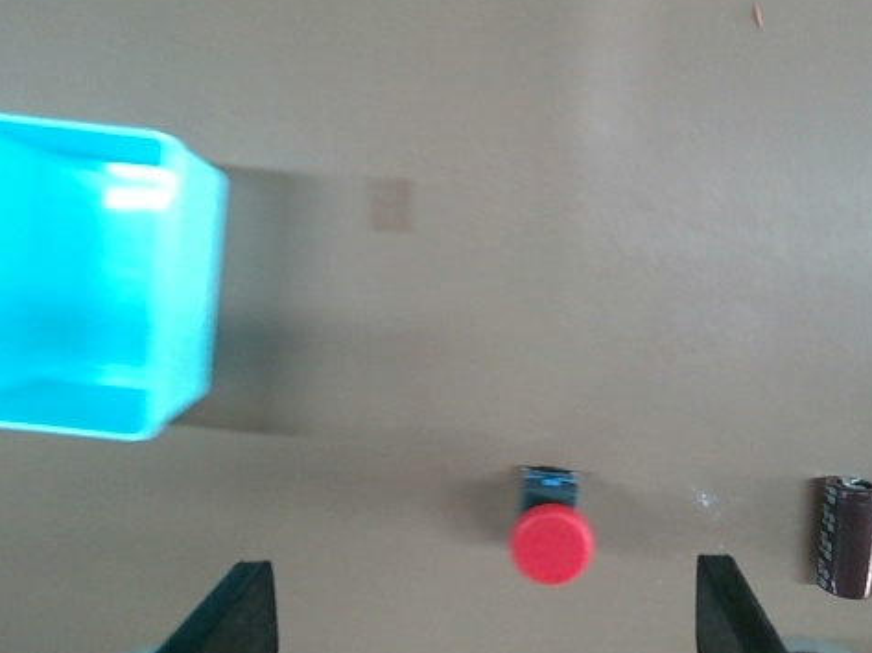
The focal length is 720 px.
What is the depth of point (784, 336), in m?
0.407
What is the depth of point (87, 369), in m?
0.397
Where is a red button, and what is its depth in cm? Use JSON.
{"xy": [552, 541], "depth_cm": 33.2}
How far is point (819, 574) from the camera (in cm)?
40.4
